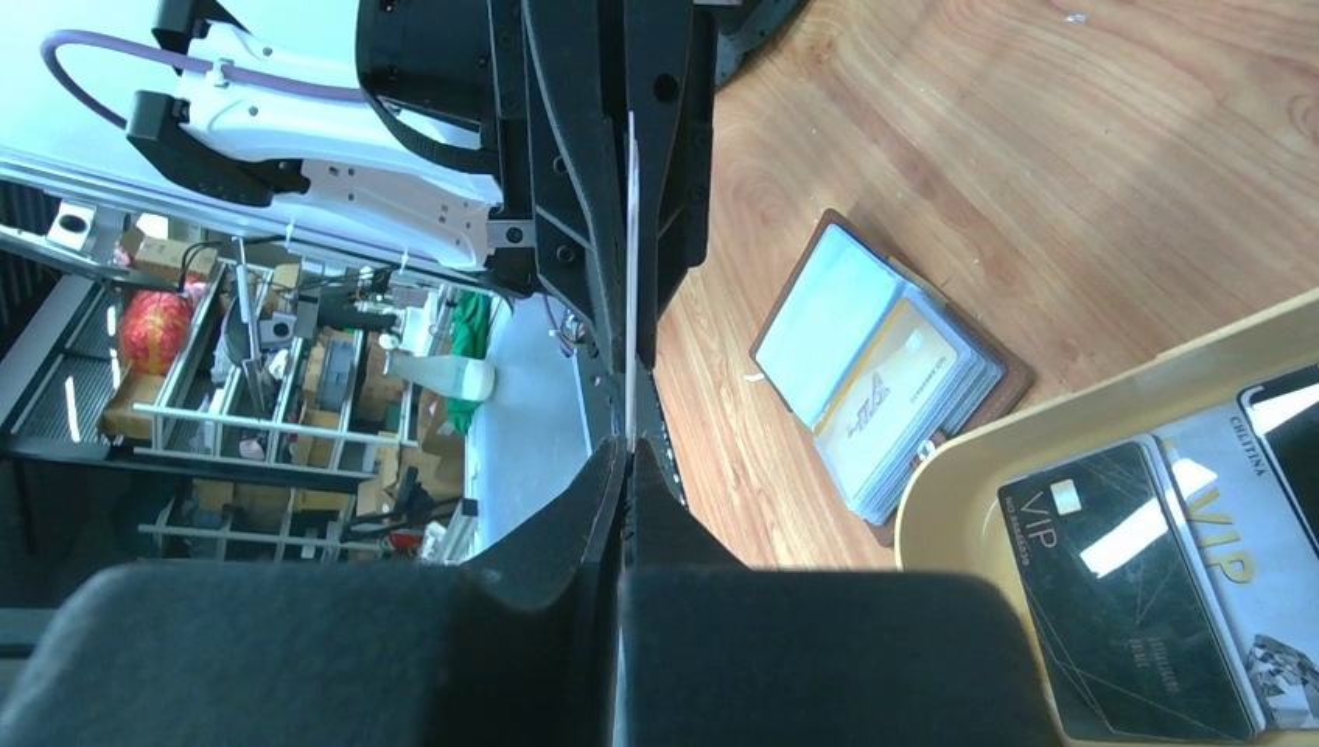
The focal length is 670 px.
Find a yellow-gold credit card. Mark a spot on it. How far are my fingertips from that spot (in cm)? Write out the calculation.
Where the fingertips would meet: at (627, 458), depth ~ 14.9 cm
Yellow-gold credit card: at (890, 385), depth ~ 30.8 cm
Ahead = object depth - fingertip depth = 30.8 - 14.9 = 15.9 cm
Right of the fingertips ~ 11.5 cm
Down from the fingertips ~ -1.2 cm
Distance = sqrt(ahead**2 + right**2 + down**2) = sqrt(15.9**2 + 11.5**2 + (-1.2)**2) = 19.7 cm
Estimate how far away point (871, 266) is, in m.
0.338
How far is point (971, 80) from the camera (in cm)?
32.1
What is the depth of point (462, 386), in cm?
106.3
